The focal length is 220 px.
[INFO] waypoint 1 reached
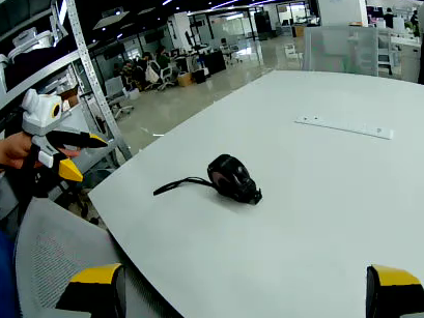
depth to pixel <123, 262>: 16 inches.
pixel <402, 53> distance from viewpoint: 69 inches.
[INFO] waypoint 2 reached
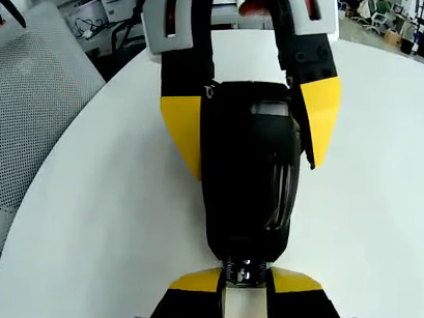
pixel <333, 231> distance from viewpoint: 5 inches.
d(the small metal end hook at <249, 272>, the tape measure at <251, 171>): 2 inches.
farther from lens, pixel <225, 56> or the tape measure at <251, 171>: Pixel <225, 56>.
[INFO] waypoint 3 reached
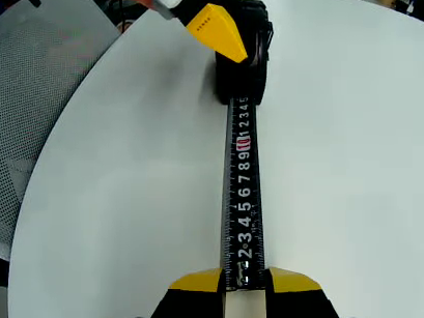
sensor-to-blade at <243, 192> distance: 5 inches.
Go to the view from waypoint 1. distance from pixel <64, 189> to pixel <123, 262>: 33 inches.
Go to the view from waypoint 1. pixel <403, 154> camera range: 14 inches.
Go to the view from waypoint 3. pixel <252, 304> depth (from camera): 4 inches.
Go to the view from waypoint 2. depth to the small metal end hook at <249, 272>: 4 inches.
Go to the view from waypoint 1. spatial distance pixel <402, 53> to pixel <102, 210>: 130 inches.
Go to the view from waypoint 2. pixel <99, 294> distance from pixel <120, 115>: 8 inches.
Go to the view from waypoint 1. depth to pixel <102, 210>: 22 inches.
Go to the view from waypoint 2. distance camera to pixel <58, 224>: 6 inches.
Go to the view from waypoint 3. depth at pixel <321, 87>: 8 inches.
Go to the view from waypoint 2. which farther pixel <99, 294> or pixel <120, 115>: Pixel <120, 115>.
